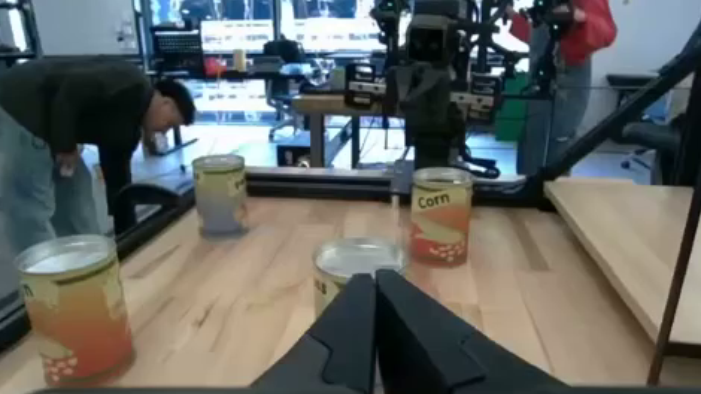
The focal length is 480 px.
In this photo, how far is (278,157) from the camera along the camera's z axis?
9.327 feet

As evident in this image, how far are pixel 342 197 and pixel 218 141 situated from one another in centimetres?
358.5

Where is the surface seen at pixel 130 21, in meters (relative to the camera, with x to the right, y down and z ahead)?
(-1.945, -1.547, 4.182)

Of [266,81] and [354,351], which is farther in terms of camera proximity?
[266,81]

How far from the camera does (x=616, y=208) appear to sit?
602 mm

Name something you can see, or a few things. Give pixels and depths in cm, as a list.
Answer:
- table [278,293]: 48.7 cm

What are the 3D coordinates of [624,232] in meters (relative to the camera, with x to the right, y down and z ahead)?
(0.292, 0.038, 0.528)

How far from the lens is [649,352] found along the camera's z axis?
40.1cm

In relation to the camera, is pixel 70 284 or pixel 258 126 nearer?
pixel 70 284

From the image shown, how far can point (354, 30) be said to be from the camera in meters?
3.985

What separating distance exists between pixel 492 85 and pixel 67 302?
0.480 meters

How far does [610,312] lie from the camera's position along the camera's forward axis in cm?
45.8

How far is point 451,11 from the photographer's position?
0.617 m

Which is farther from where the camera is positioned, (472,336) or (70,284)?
(70,284)

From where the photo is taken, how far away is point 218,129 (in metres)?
4.340

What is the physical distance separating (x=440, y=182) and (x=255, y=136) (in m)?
3.721

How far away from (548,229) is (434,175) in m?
0.223

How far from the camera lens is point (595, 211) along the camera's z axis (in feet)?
1.936
